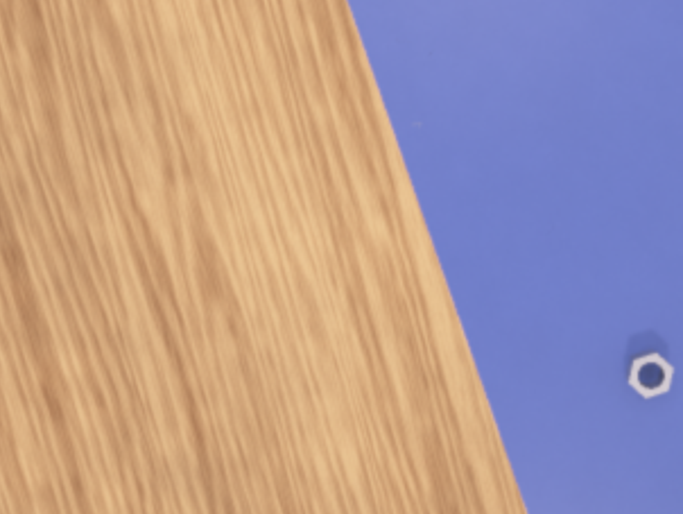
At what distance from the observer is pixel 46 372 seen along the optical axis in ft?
0.916

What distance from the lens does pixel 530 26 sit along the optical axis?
0.237m

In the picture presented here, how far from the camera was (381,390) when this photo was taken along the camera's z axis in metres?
0.259

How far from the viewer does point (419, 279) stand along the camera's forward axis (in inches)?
9.94

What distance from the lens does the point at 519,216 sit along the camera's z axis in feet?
0.800

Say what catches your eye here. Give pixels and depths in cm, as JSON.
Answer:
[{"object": "nut", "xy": [659, 381], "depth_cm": 23.7}]

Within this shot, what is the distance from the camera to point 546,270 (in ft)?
0.801

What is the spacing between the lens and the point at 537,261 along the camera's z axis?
244 mm
